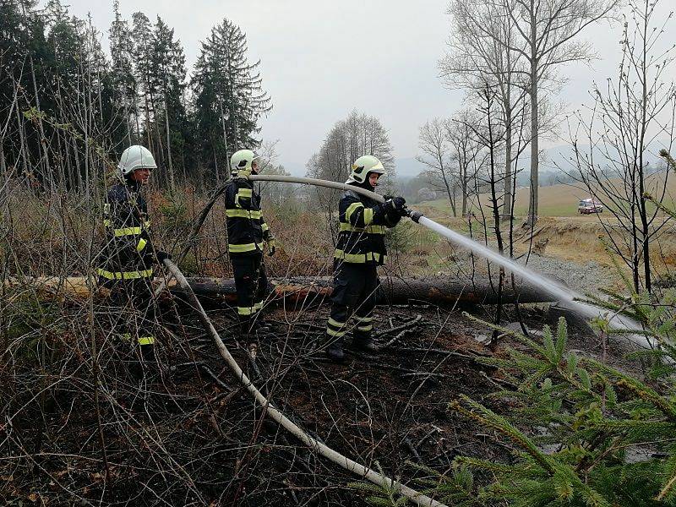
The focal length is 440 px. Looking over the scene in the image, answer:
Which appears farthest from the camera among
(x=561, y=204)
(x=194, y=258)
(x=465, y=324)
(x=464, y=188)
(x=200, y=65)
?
(x=561, y=204)

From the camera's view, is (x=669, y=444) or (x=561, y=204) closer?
(x=669, y=444)

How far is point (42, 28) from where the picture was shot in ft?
50.7

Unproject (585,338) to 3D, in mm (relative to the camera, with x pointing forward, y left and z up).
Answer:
(6137, -3437, -1181)

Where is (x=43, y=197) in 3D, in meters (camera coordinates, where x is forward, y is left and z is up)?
(3.30, 2.20, 0.42)

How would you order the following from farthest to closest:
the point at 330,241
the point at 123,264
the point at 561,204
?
the point at 561,204 → the point at 330,241 → the point at 123,264

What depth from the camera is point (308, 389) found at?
3908 mm

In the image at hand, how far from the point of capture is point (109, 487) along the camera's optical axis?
2334mm

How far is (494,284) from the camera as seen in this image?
261 inches

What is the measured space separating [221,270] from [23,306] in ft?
16.6

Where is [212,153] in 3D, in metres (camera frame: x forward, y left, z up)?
(28.36, 8.06, 6.44)

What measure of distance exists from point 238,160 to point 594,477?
4644 millimetres

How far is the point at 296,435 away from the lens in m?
2.88

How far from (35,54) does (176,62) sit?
14.3 metres

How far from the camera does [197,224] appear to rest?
179 inches

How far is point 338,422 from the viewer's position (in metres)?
3.47

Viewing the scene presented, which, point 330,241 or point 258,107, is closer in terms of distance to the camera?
point 330,241

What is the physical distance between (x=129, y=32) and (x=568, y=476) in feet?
97.8

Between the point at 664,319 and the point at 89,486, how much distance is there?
10.1 ft

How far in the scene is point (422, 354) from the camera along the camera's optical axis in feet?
16.0

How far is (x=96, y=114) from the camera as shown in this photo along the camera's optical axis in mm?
2926

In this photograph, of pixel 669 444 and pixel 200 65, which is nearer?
pixel 669 444

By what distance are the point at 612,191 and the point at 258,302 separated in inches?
158
